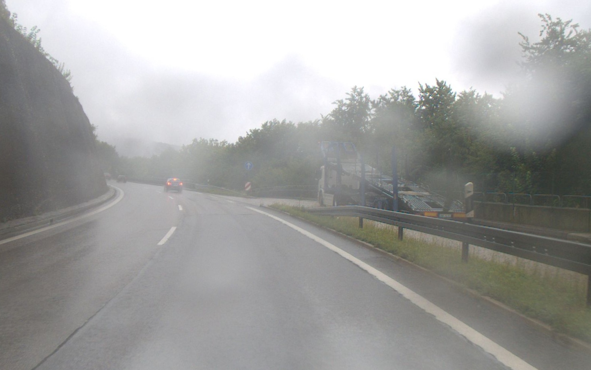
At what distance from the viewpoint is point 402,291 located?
29.8 feet

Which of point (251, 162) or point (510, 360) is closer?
point (510, 360)

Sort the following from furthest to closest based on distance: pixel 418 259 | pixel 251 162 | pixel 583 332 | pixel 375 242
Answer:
pixel 251 162 → pixel 375 242 → pixel 418 259 → pixel 583 332

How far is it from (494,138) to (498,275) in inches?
1091

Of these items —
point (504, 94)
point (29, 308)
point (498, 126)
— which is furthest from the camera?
point (504, 94)

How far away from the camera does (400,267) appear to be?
11.6m

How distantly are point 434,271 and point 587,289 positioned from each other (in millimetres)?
3116

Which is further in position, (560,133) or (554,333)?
(560,133)

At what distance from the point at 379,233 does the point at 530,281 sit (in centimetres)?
810

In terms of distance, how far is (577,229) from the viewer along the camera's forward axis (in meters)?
21.8

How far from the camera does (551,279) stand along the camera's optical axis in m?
8.79

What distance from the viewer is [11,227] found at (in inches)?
758

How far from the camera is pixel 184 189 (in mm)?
70790

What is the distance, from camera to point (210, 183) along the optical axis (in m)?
74.7

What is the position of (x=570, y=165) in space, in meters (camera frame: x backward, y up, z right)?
(-30.71, 0.88, 12.73)

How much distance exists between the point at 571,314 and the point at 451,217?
20.5 m

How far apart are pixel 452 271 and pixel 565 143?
2272cm

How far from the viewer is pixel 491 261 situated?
431 inches

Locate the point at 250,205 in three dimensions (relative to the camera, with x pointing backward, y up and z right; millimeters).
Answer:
(-59336, -1775, -4083)

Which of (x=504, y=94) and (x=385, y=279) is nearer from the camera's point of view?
(x=385, y=279)

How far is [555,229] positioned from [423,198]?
215 inches

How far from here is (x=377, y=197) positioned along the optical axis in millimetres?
38499

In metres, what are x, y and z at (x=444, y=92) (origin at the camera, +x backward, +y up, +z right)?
(-66.85, 8.91, 15.18)
